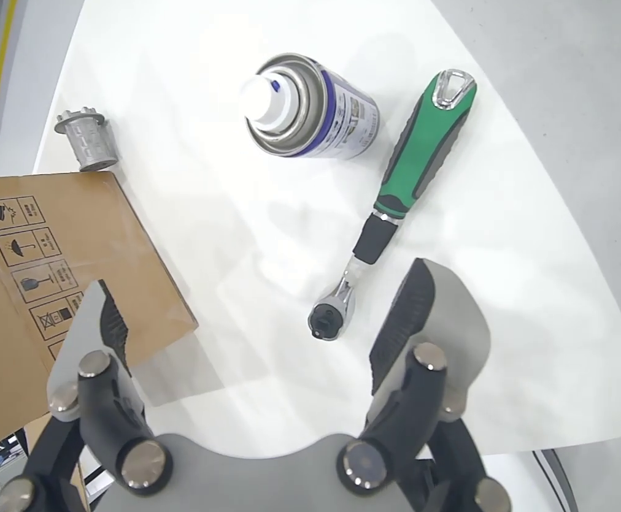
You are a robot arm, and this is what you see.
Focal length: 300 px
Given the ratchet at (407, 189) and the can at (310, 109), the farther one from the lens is the ratchet.
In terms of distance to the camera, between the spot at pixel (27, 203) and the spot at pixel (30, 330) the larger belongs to the spot at pixel (27, 203).
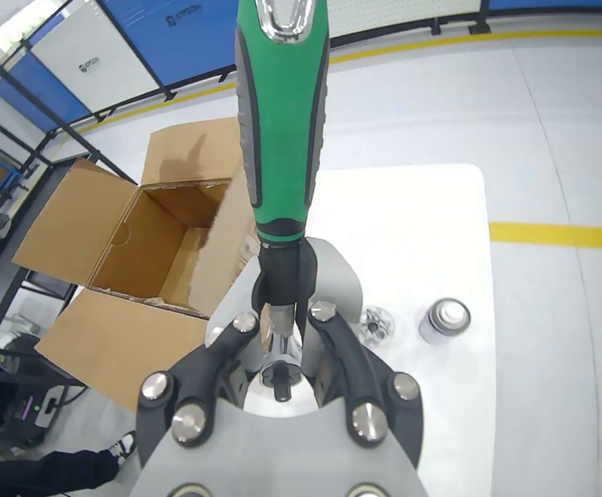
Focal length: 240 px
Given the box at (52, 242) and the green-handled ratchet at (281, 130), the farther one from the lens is the box.
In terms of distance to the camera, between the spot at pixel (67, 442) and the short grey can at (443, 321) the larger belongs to the spot at pixel (67, 442).
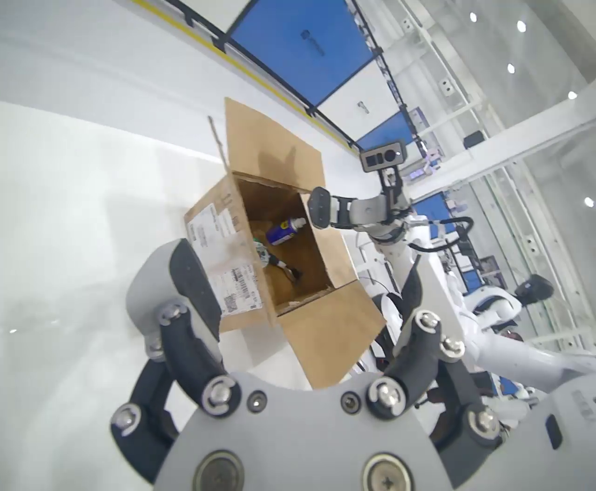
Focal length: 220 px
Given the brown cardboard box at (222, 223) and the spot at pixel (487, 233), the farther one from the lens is the spot at pixel (487, 233).
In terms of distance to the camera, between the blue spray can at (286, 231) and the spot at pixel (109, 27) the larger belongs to the spot at pixel (109, 27).
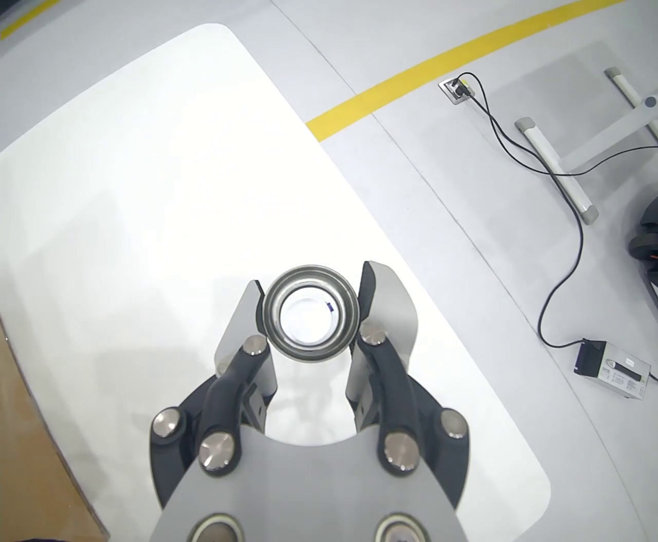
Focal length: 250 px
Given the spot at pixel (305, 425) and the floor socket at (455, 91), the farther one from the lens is the floor socket at (455, 91).
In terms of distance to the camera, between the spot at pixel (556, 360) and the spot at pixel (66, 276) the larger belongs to the spot at pixel (556, 360).
